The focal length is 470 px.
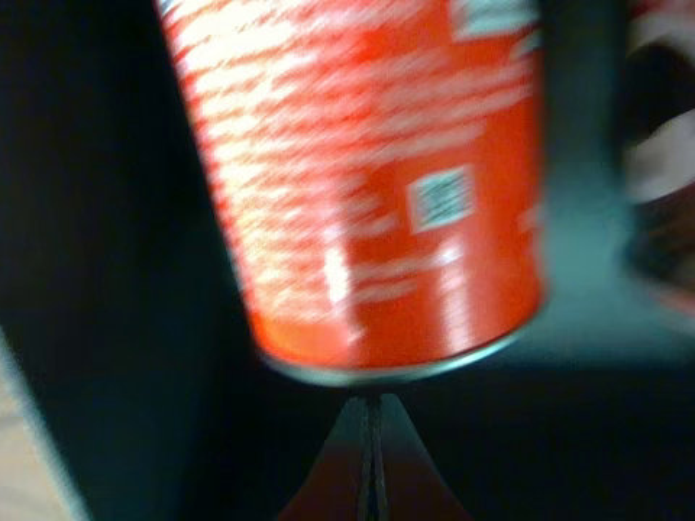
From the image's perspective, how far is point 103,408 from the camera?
0.11 metres

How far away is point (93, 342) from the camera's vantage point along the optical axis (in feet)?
0.35

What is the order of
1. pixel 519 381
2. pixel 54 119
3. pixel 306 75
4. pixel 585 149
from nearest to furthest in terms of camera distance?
pixel 306 75 < pixel 54 119 < pixel 585 149 < pixel 519 381

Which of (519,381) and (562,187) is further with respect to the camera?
(519,381)

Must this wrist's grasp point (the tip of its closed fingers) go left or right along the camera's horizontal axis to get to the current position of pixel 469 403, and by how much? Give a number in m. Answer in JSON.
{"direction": "right", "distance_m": 0.038}

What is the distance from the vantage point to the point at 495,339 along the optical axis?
8.5 centimetres

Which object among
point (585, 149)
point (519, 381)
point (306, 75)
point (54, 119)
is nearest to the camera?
point (306, 75)

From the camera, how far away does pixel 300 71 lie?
0.223ft

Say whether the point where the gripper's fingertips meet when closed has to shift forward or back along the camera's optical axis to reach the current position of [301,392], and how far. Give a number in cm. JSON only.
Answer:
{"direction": "forward", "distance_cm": 8.0}

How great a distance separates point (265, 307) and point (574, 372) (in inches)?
4.31

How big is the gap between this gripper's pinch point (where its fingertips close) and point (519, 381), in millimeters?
79

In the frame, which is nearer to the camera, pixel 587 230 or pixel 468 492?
pixel 587 230

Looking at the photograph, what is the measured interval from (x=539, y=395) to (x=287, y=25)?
0.452 ft

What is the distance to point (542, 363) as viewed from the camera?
5.89 inches

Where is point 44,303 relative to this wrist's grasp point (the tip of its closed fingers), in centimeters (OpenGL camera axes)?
(-6.4, 2.6, 0.0)

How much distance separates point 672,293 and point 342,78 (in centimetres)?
7.4

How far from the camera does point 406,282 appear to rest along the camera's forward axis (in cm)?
7.8

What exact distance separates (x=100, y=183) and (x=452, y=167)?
81 millimetres

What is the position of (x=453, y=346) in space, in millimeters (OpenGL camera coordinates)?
(19, -15, -82)

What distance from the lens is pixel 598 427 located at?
0.15 meters

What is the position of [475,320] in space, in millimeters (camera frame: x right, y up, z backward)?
(23, -11, -82)

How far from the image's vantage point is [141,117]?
0.397 ft

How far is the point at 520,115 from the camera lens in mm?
78

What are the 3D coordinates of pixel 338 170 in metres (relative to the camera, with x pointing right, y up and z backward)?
(-0.001, 0.014, -0.072)

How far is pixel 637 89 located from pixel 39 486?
307 mm
